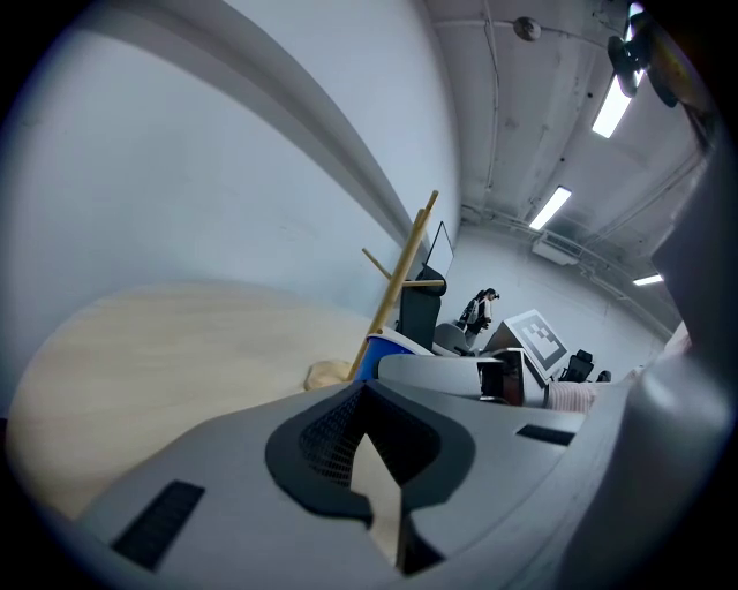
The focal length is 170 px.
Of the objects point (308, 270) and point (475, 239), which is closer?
point (308, 270)

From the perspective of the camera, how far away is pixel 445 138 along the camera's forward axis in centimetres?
134.6

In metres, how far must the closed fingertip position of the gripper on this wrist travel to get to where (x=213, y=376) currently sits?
0.244

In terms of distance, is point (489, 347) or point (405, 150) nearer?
point (489, 347)

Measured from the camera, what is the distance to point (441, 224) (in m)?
1.604

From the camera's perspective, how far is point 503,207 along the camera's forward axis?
106.56 inches

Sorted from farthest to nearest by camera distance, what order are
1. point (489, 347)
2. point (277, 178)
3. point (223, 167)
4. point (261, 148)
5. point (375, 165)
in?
point (375, 165)
point (277, 178)
point (261, 148)
point (223, 167)
point (489, 347)

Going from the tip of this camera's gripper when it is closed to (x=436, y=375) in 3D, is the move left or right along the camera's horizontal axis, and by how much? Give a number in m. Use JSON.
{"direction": "right", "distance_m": 0.041}

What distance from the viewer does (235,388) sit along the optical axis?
0.622ft

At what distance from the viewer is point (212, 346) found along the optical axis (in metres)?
0.237

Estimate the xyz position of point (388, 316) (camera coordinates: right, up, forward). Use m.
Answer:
(0.037, -0.041, 0.274)

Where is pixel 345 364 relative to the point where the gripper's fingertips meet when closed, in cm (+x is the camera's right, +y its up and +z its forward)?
(-4.9, -10.5, 24.5)

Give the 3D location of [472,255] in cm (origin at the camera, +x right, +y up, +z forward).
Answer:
(250.2, 83.5, 364.2)

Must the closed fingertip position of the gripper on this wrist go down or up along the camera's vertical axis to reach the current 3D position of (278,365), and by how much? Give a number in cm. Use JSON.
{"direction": "down", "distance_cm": 8.0}

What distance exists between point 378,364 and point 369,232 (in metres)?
1.172

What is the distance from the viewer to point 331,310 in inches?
29.00

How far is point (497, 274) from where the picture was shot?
11.036 ft

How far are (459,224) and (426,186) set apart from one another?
10.216ft

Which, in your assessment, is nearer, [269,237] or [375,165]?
[269,237]

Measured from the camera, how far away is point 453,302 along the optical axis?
12.126 ft

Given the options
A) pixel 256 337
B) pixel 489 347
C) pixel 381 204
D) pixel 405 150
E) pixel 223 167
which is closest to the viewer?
pixel 489 347

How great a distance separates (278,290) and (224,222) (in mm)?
334

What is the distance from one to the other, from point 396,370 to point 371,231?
47.49 inches

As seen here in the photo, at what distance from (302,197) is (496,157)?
9.274ft

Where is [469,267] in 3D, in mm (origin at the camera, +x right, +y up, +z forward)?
(2418, 532, 3634)

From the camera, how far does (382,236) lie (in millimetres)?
1361

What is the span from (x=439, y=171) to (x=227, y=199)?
6.089 ft
